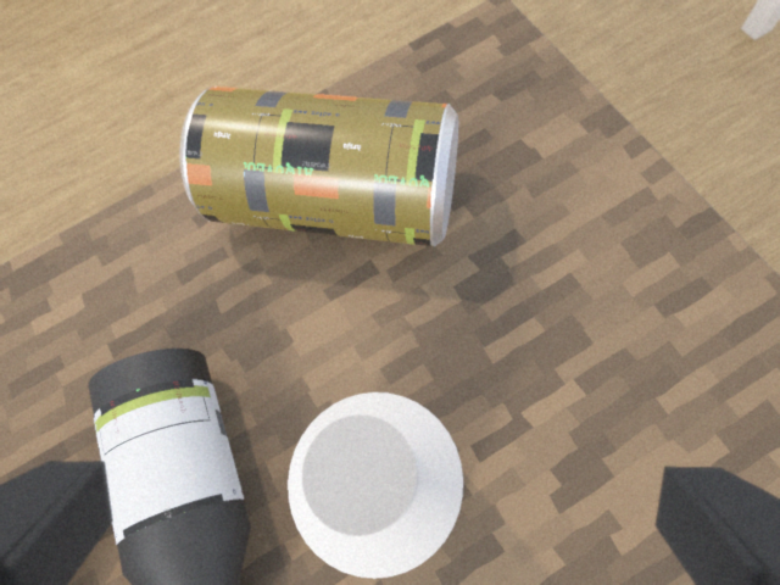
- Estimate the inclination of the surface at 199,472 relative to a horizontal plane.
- about 45 degrees
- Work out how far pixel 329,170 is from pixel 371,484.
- about 5.7 inches
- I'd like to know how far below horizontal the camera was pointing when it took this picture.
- about 68 degrees
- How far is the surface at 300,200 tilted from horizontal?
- about 61 degrees
